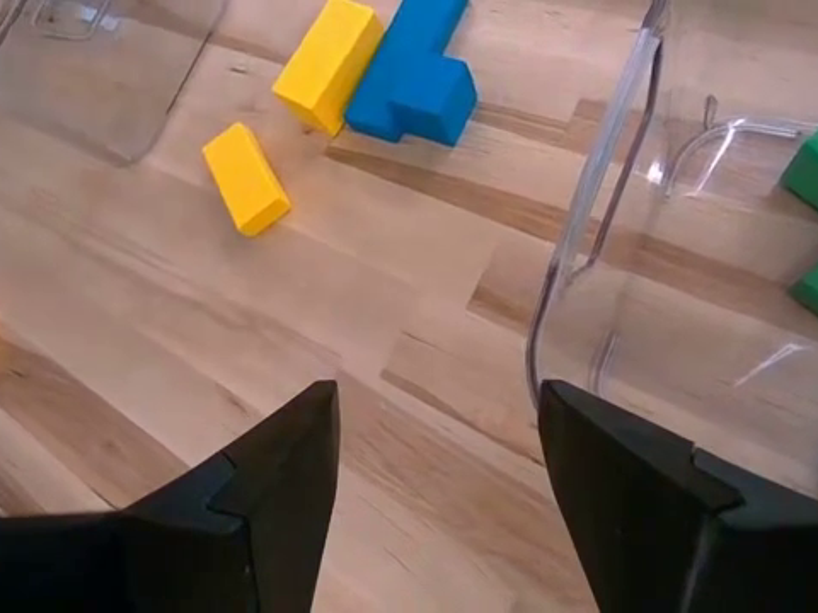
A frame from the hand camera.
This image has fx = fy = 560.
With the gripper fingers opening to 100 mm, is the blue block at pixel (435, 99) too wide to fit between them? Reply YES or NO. NO.
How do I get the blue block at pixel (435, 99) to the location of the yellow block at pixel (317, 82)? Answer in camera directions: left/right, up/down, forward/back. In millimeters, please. left 58, then up 19, then forward 26
